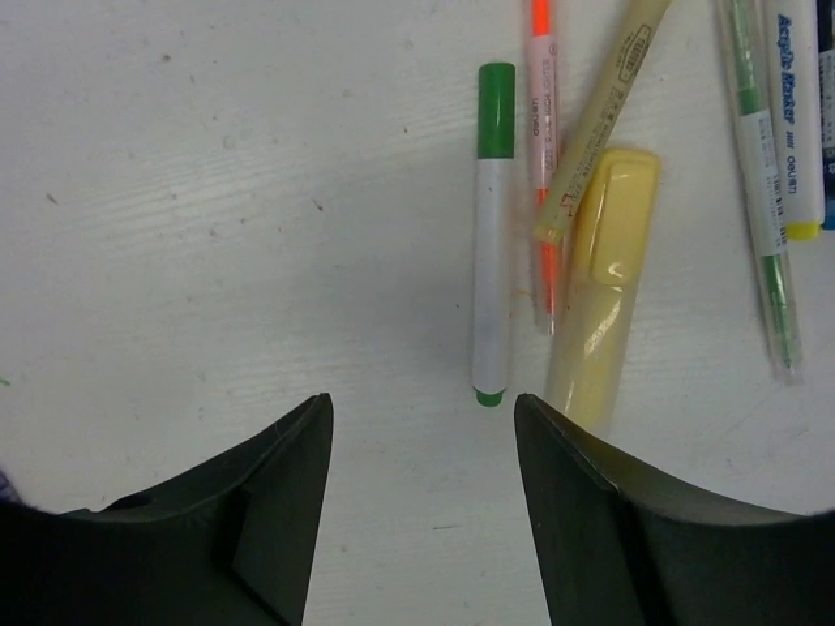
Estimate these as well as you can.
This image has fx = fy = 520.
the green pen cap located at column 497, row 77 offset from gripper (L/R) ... 24 millimetres right
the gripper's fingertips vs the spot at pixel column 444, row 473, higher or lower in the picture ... higher
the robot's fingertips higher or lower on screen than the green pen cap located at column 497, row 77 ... lower
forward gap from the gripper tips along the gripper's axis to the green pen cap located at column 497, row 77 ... 89 millimetres
